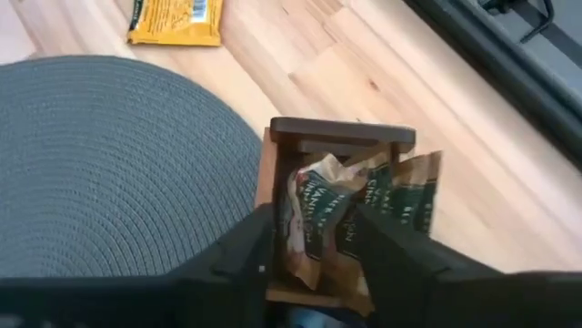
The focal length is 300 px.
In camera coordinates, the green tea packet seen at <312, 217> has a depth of 5 inches.
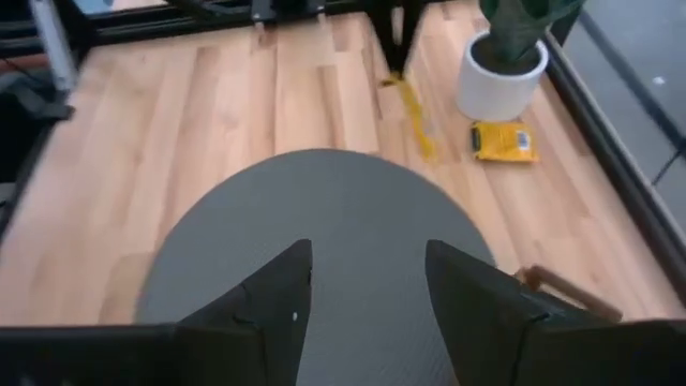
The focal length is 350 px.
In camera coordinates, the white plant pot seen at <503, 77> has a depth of 15 inches.
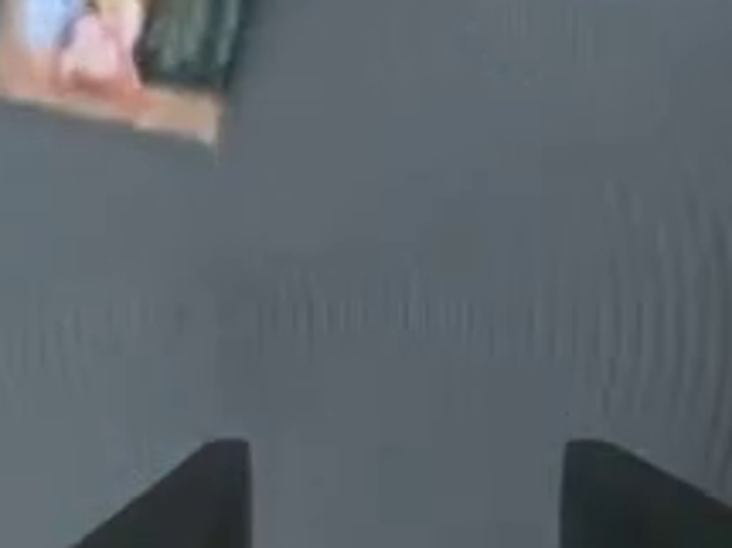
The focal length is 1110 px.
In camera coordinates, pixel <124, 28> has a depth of 12 inches.
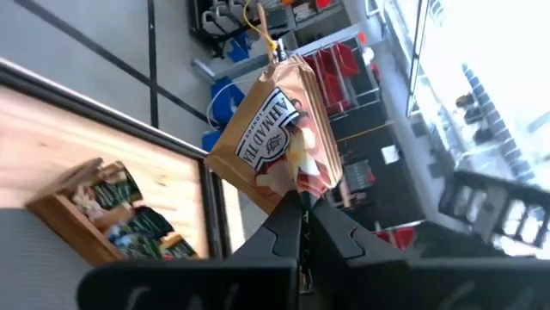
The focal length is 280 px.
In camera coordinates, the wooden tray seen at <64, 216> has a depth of 13 inches.
